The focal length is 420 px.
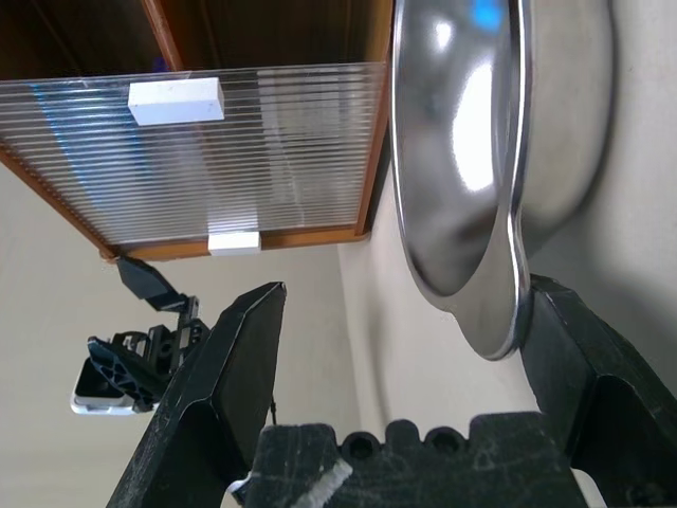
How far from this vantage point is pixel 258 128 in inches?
12.98

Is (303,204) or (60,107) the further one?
(303,204)

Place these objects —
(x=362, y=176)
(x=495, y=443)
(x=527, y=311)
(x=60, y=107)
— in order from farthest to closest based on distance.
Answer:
(x=362, y=176) > (x=60, y=107) > (x=527, y=311) > (x=495, y=443)

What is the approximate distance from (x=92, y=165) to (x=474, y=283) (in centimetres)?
33.9

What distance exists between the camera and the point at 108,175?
352 mm

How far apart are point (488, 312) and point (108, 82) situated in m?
0.283

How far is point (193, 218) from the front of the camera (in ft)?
1.395

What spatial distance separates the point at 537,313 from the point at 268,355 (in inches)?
2.38

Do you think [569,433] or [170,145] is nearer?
[569,433]

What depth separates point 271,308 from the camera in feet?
0.332

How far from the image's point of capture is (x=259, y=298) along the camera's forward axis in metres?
0.095

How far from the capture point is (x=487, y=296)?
0.101 metres

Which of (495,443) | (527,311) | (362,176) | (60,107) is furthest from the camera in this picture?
(362,176)

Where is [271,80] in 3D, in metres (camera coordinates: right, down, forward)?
(-0.042, -0.122, 0.290)

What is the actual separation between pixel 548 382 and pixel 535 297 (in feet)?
0.057

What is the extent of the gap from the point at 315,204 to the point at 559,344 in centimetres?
36.6

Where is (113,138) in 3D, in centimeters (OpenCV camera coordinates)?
(-16.8, -9.1, 31.8)

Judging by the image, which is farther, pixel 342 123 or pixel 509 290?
pixel 342 123

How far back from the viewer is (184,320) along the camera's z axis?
350mm

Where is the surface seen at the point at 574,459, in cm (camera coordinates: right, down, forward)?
(4.5, 3.8, 7.6)

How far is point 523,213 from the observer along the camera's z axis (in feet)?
0.334

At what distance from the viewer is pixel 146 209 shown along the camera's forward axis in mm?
401

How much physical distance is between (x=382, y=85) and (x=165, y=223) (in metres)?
0.257
